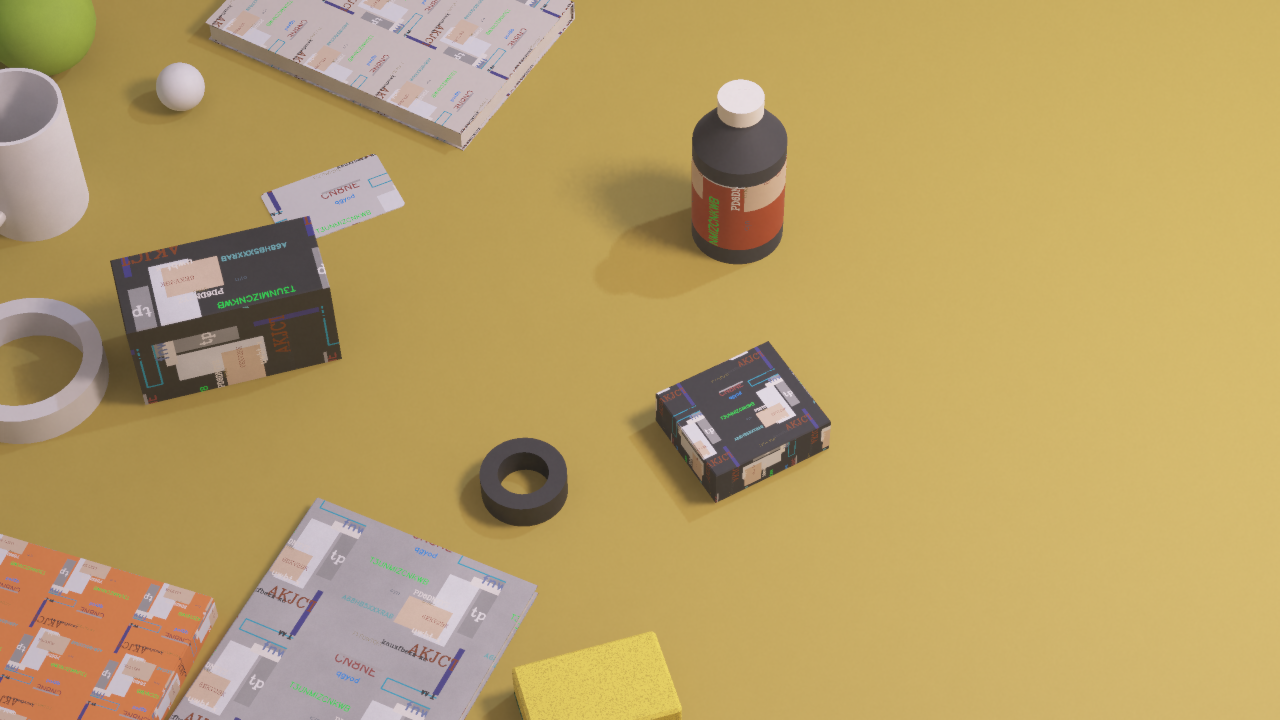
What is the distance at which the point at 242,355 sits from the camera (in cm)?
162.2

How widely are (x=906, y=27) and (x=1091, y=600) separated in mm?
496

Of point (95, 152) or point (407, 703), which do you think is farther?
point (95, 152)

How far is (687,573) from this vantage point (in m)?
1.550

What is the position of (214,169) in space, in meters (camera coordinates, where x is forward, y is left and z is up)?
(1.758, 0.295, 0.132)

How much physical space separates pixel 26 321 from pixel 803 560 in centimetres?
53.3

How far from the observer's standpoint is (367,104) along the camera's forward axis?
5.872ft

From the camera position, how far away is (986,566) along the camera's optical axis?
1.550m

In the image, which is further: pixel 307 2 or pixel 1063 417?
pixel 307 2

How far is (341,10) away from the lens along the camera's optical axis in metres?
1.827

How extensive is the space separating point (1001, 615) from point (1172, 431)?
18.2 centimetres

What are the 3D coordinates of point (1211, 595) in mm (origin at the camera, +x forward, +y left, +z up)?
(1536, -346, -143)

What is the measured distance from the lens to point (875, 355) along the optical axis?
165.1 centimetres

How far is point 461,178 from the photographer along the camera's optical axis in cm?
175.0

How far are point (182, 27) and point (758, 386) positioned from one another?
0.541 meters

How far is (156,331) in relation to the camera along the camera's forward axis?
158.0 cm
